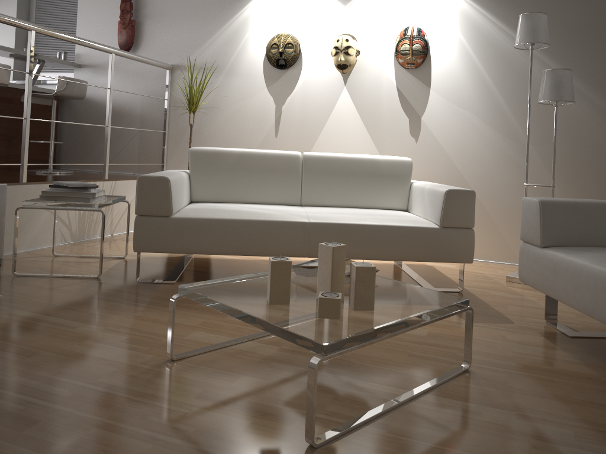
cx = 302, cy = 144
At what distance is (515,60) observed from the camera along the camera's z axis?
3771 millimetres

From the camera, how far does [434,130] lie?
3960mm

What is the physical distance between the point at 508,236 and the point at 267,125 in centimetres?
210

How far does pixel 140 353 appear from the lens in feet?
5.93

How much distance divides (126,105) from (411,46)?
9.05 ft

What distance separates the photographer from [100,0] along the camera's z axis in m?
5.16

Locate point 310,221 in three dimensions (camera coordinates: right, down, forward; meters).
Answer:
(0.04, 0.40, 2.69)

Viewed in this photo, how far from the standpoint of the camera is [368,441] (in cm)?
132

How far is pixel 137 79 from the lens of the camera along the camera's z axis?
497 centimetres

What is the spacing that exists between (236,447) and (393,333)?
0.52 m

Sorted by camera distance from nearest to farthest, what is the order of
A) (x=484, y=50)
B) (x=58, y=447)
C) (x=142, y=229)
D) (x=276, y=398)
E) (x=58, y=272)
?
1. (x=58, y=447)
2. (x=276, y=398)
3. (x=142, y=229)
4. (x=58, y=272)
5. (x=484, y=50)

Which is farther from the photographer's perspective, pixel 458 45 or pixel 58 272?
pixel 458 45

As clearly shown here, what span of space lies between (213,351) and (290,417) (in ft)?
1.72

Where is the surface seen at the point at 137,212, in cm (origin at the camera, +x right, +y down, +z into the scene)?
(-84, 34, 261)

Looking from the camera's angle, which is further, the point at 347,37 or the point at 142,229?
the point at 347,37

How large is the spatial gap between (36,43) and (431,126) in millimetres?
4340

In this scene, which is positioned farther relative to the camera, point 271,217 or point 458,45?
point 458,45

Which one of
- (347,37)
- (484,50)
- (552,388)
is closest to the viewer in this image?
(552,388)

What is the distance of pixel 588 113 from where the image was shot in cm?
359

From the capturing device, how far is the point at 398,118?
4.06m

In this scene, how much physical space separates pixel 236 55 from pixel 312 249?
242 centimetres

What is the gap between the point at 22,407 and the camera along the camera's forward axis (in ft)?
4.62

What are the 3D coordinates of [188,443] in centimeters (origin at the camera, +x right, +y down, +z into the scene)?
(-28, 74, 127)
